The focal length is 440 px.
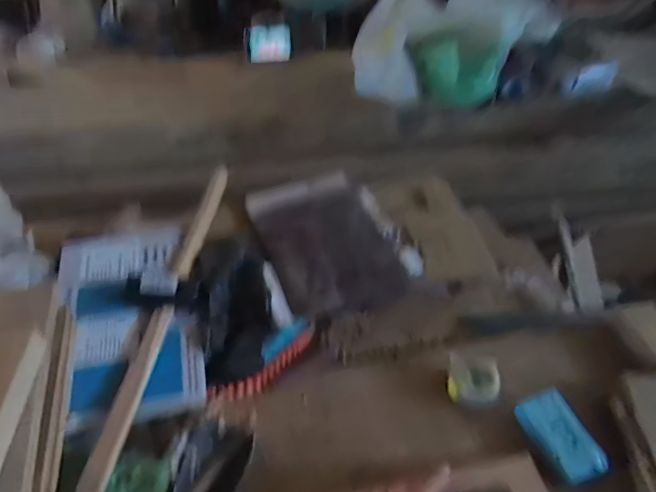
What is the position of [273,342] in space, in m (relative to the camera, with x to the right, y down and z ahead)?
(-0.081, 0.142, 0.651)

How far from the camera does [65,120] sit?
1113 millimetres

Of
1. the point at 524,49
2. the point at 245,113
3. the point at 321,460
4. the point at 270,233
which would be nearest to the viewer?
the point at 321,460

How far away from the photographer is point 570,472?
53.4 centimetres

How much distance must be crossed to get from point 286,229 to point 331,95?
53.0 centimetres

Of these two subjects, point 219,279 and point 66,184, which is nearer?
point 219,279

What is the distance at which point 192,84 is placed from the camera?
4.084 feet

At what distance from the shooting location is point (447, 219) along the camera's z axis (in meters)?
0.822

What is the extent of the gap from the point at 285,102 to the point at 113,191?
20.54 inches

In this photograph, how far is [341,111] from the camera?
1.108 m

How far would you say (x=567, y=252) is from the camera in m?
1.061

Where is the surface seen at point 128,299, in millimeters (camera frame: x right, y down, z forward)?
(-293, 78, 649)

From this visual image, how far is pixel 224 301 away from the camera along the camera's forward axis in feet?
2.156

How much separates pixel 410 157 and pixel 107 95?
82.3cm

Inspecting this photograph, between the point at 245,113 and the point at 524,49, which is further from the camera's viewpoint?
the point at 245,113

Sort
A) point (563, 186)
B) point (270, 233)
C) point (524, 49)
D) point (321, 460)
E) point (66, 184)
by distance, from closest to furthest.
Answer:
point (321, 460), point (270, 233), point (66, 184), point (524, 49), point (563, 186)

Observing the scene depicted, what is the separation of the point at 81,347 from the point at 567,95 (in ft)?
3.706

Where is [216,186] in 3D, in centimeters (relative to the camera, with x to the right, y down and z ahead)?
(-20.3, -10.8, 81.0)

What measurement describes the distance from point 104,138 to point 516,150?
1.087 meters

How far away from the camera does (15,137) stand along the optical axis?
1.051 meters

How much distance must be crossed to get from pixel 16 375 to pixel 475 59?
2.760 ft

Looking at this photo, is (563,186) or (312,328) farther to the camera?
(563,186)

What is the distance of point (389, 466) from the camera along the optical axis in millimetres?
539
